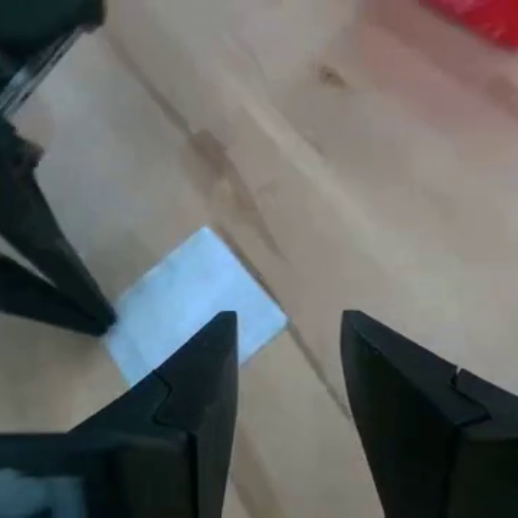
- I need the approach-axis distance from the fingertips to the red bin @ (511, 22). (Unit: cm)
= 10.8
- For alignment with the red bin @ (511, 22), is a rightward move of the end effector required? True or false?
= True.
